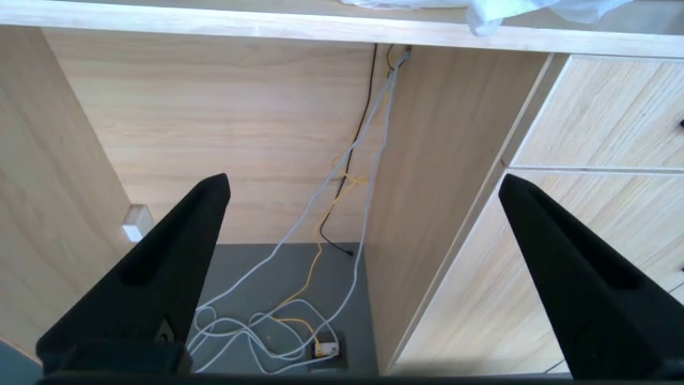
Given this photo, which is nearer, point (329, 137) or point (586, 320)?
point (586, 320)

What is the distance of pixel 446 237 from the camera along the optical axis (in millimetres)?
522

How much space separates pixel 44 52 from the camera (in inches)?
27.08

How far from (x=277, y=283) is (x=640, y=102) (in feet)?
3.174

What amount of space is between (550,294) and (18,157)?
84.9cm

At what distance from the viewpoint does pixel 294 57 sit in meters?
0.746

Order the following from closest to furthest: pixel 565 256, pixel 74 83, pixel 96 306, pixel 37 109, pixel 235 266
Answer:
pixel 96 306, pixel 565 256, pixel 37 109, pixel 74 83, pixel 235 266

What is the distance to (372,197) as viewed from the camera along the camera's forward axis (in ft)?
3.404

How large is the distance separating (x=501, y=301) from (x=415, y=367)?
316mm

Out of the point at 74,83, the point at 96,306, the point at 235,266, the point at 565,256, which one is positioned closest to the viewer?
the point at 96,306

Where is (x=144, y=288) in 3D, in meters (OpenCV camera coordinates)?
(-0.044, 0.019, 0.079)

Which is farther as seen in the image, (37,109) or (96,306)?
(37,109)

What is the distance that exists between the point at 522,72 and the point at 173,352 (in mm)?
384

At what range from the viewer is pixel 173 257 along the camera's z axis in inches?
3.47

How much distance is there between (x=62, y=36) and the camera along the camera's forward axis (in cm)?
69.9

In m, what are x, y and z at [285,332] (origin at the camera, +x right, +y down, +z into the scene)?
(-0.157, 0.370, 1.024)

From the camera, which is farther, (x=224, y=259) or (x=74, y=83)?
(x=224, y=259)

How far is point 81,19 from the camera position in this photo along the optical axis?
10.30 inches

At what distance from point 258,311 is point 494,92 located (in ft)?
2.915

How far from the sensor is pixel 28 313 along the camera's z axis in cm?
68.5

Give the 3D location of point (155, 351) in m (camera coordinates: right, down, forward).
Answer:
(-0.035, 0.028, 0.066)

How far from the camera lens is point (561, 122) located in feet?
1.113

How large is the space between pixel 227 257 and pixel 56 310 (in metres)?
0.459
